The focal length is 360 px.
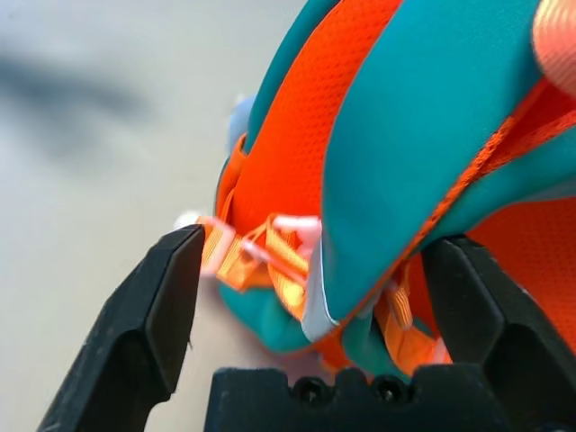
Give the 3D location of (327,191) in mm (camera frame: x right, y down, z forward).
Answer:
(14, -8, 116)

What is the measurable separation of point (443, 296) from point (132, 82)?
401 mm

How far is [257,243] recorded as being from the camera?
169 millimetres

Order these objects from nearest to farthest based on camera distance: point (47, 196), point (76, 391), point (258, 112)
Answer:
point (76, 391)
point (258, 112)
point (47, 196)

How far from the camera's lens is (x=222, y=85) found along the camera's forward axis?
43.6 cm

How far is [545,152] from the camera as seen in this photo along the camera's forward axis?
0.285ft

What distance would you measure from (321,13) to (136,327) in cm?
14.0

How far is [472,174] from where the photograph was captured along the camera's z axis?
0.092 meters

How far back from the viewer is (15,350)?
0.653 feet

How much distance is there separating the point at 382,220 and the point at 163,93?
363 mm

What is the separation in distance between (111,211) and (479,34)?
0.263 m

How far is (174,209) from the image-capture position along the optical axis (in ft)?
0.961

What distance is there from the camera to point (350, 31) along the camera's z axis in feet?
0.451

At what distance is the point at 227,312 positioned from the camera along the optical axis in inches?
9.82

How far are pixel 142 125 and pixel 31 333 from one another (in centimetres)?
21.6

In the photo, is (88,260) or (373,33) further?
(88,260)

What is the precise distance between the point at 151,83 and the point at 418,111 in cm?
38.1

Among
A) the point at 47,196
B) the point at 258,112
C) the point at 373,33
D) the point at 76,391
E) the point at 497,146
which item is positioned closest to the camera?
the point at 76,391

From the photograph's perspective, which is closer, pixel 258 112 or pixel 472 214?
pixel 472 214

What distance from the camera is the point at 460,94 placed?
0.088 meters

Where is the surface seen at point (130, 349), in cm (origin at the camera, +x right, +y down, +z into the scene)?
(-3.3, 2.9, 7.5)

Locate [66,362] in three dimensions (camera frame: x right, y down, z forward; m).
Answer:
(-0.126, 0.085, 0.202)

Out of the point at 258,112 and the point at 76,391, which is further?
the point at 258,112
